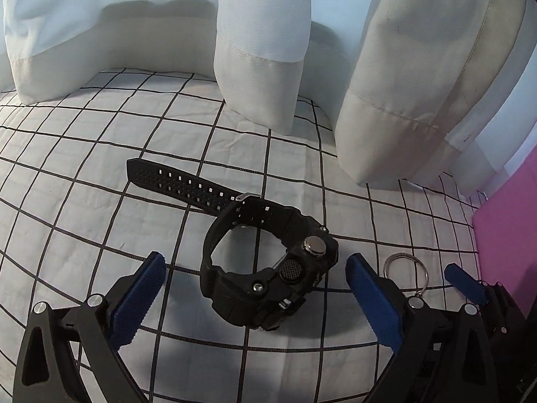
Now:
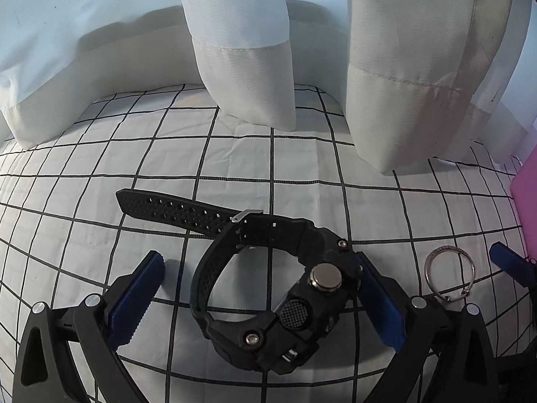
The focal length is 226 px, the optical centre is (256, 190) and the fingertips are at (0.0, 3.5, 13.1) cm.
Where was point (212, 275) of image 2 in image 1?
[214, 242]
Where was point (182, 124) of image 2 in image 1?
[189, 110]
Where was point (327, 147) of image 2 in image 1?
[314, 154]
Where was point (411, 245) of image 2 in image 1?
[374, 246]
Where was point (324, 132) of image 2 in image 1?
[313, 141]
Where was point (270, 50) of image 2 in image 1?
[288, 65]
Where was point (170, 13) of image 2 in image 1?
[197, 5]
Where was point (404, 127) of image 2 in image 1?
[382, 150]
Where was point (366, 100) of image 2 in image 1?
[356, 124]
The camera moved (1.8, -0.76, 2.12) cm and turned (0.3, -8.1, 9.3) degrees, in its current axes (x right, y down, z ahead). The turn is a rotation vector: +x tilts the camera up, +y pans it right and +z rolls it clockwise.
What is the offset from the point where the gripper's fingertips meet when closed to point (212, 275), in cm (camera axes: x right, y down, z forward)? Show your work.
Match in image 1: (214, 242)
Lens distortion: small
Without the rotation = (214, 242) rotated by (-0.3, 8.1, -9.3) degrees = (255, 246)
Shift in x = 255 - 212 = 43 px
Pixels from centre = 255 - 256 = -1 px
Depth = (focal length · move right - pixels from centre · move ahead) / shift = (226 · 1.8 - (-1) · 2.12) / 43 = (406.8 - (-2.12)) / 43 = 408.92 / 43 = 9.5 cm
Right of the camera ≈ -1.9 cm
Down from the camera ≈ 3.8 cm
Offset = (right, down, depth) - fingertips = (-1.9, 3.8, 9.5) - (0.0, 3.5, 13.1) = (-1.9, 0.3, -3.6) cm
Between the fingers? maybe
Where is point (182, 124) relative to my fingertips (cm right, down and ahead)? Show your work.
Match in image 1: (189, 110)
Lens distortion: small
Without the rotation = (189, 110) rotated by (-0.3, 8.1, -9.3) degrees = (211, 123)
Shift in x = 211 - 182 = 29 px
Pixels from centre = 211 - 256 = -45 px
Depth = (focal length · move right - pixels from centre · move ahead) / shift = (226 · 1.8 - (-45) · 2.12) / 29 = (406.8 - (-95.4)) / 29 = 502.2 / 29 = 17.3 cm
Right of the camera ≈ -6.1 cm
Down from the camera ≈ -5.3 cm
Offset = (right, down, depth) - fingertips = (-6.1, -5.3, 17.3) - (0.0, 3.5, 13.1) = (-6.1, -8.8, 4.2) cm
Between the fingers? no
